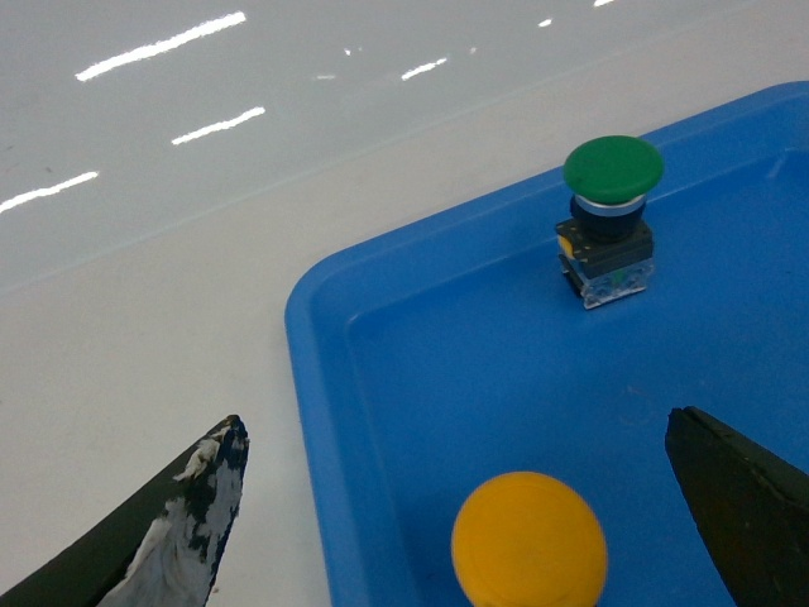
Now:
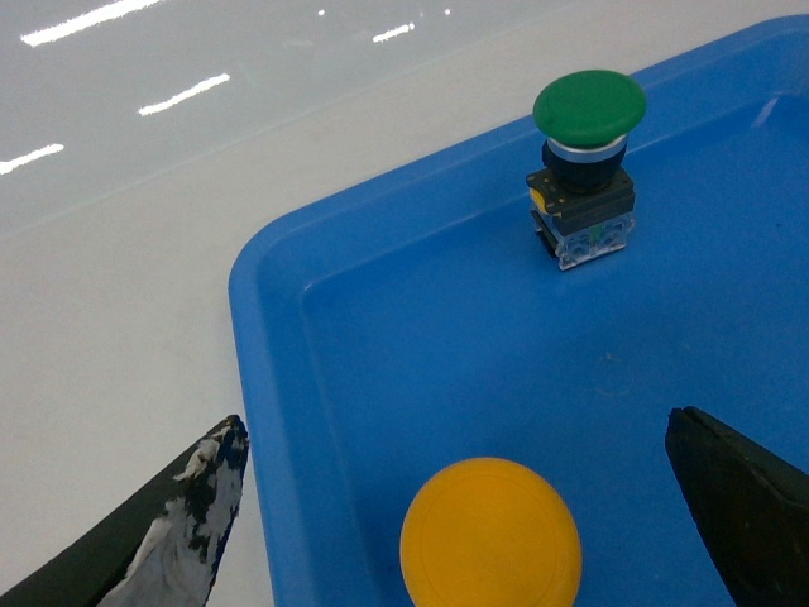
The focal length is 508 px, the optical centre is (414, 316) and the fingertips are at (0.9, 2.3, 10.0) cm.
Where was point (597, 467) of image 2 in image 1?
[620, 488]
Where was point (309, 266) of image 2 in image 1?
[355, 300]
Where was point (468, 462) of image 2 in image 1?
[509, 475]
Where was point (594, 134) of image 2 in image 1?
[617, 193]
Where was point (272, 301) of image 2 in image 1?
[323, 331]
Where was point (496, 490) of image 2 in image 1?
[534, 497]
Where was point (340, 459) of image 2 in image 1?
[384, 475]
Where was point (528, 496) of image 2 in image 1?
[561, 503]
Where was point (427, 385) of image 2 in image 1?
[464, 409]
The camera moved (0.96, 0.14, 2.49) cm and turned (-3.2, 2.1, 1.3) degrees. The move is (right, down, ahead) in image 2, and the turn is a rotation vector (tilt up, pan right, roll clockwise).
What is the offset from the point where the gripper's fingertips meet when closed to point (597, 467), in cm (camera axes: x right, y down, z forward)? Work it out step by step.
In image 1: (620, 488)
Lens distortion: small, but the shift is too small to rely on once the turn is undone
Estimated depth ~ 18.5 cm
Right of the camera = (x - centre x) * depth / focal length = (597 - 414) * 18.5 / 508 = 6.7 cm
Down from the camera = (y - centre y) * depth / focal length = (467 - 316) * 18.5 / 508 = 5.5 cm
From the fingertips = (right, down, depth) - fingertips = (6.7, 5.5, 18.5) - (0.9, 2.3, 10.0) = (5.8, 3.2, 8.5) cm
Is that point where the fingertips would close? no
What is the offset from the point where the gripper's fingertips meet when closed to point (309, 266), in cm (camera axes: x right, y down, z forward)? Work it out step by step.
In image 1: (355, 300)
Lens distortion: small
Without the rotation = (355, 300) rotated by (3.2, -2.1, -1.3) degrees = (335, 273)
Parallax in x = 335 - 309 = 26 px
Pixels from centre = 335 - 414 = -79 px
Depth = (focal length * move right - pixels from centre * move ahead) / parallax = (508 * 0.96 - (-79) * 2.49) / 26 = (487.68 - (-196.71)) / 26 = 684.39 / 26 = 26.3 cm
Right of the camera = (x - centre x) * depth / focal length = (309 - 414) * 26.3 / 508 = -5.4 cm
Down from the camera = (y - centre y) * depth / focal length = (266 - 316) * 26.3 / 508 = -2.6 cm
From the fingertips = (right, down, depth) - fingertips = (-5.4, -2.6, 26.3) - (0.9, 2.3, 10.0) = (-6.3, -4.9, 16.3) cm
Is that point where the fingertips would close? no
